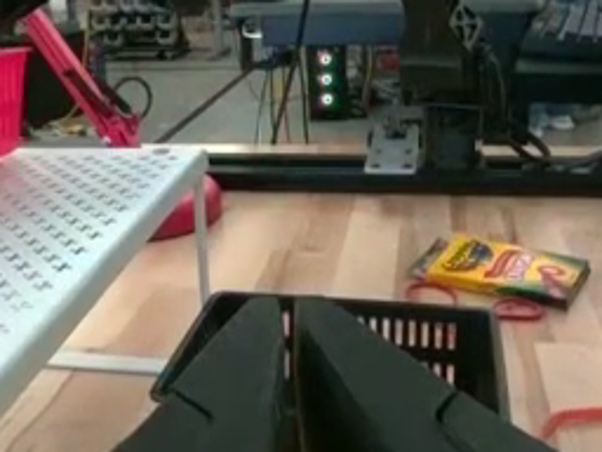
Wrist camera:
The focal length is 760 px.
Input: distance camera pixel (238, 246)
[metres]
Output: 0.659
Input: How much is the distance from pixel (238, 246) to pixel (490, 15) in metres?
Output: 0.619
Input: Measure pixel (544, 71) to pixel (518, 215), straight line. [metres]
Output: 0.444
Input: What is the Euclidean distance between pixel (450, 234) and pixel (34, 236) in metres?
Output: 0.435
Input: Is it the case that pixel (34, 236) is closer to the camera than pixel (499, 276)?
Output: yes
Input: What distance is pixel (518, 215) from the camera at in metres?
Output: 0.706
